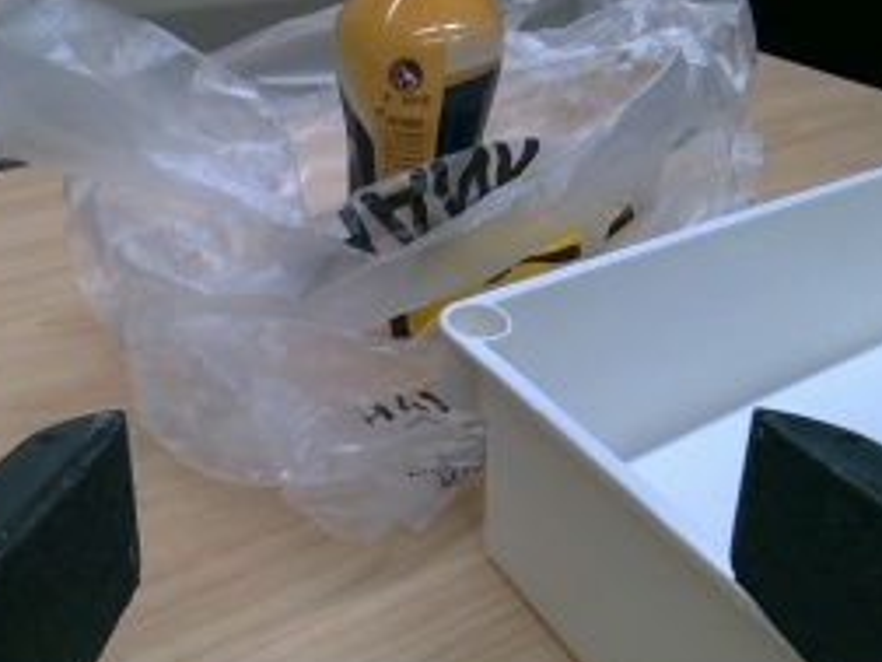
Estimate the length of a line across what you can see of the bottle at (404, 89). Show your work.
Real size ≈ 5.3 cm
Opposite edges: (341, 89), (495, 89)
Size in the image = 495 − 341 = 154 px
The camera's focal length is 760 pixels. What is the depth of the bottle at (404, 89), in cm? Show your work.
Depth = focal length × real size ÷ size in the image = 760 × 5.3 ÷ 154 = 26.2 cm
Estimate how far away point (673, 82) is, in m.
0.248
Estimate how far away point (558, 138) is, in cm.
28.1
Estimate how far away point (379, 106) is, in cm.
25.8
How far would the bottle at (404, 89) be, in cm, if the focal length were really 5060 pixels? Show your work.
Depth = focal length × real size ÷ size in the image = 5060 × 5.3 ÷ 154 = 174.1 cm
